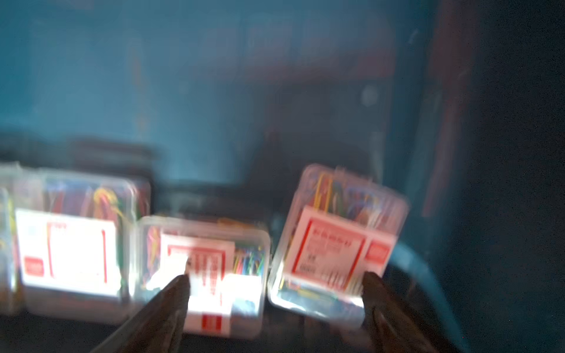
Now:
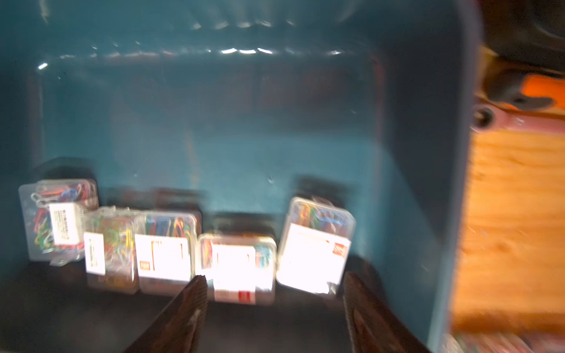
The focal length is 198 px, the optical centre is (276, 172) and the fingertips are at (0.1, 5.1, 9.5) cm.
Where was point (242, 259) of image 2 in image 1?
[212, 261]
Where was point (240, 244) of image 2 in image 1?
[211, 236]
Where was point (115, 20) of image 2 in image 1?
out of view
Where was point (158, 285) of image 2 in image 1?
[63, 300]
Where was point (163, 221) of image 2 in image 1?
[77, 190]
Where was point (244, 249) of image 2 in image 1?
[217, 243]
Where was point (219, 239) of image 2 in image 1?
[177, 227]
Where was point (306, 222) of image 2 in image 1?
[325, 205]
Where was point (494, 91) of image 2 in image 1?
out of view
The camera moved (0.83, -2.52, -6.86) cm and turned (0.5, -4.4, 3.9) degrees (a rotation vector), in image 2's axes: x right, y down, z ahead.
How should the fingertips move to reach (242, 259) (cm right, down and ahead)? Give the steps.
Match in image 1: (212, 261)
Lens distortion: small
Corrected for the turn = (212, 261) rotated by (-0.5, 4.4, -3.9) degrees = (234, 265)
Parallax in x = 234 - 242 = -8 px, too small to triangulate
Depth by eye: about 16.9 cm
Right of the camera: about -2.9 cm
Down from the camera: about 7.0 cm
From the fingertips = (right, down, depth) - fingertips = (-2.9, 7.0, 16.9) - (0.1, 5.1, 9.5) = (-3.0, 1.9, 7.4) cm
Would the fingertips close on that exact spot? no
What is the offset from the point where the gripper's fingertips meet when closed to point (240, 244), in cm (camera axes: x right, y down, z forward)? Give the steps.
Match in image 1: (211, 236)
Lens distortion: small
Corrected for the turn = (211, 236) rotated by (-0.5, 4.4, -3.9) degrees = (232, 240)
Parallax in x = 232 - 240 = -8 px, too small to triangulate
Depth by eye: about 17.1 cm
Right of the camera: about -3.1 cm
Down from the camera: about 5.8 cm
From the fingertips = (right, down, depth) - fingertips = (-3.1, 5.8, 17.1) - (0.1, 5.1, 9.5) = (-3.2, 0.7, 7.6) cm
Would the fingertips close on that exact spot? no
